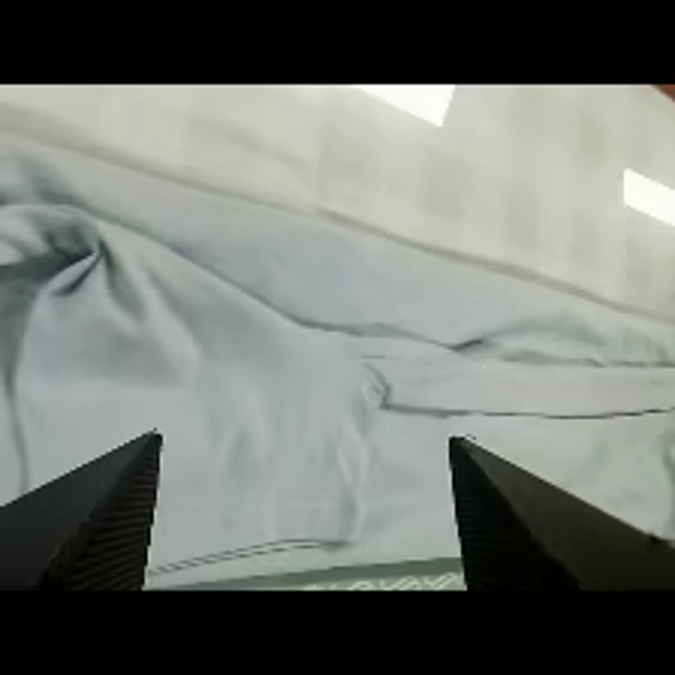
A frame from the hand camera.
Along the viewing direction, how far away is point x=423, y=375? Report lengths in cm.
41 cm, roughly.
Along the viewing direction, how far away is point x=372, y=323? Report lengths in cm.
39 cm, roughly.
Along the viewing direction, how far away is point x=411, y=462? Report lengths in cm.
41 cm, roughly.
Along the viewing direction, how far away is point x=658, y=179? Report lengths in cm.
59 cm, roughly.
Along the viewing direction, how far away is point x=667, y=296? Report lengths in cm.
59 cm, roughly.
Along the viewing direction, how far away is point x=513, y=405? Report lengths in cm.
46 cm, roughly.
Let me know the depth of point x=137, y=450. Report lengths in cm.
Approximately 11 cm.
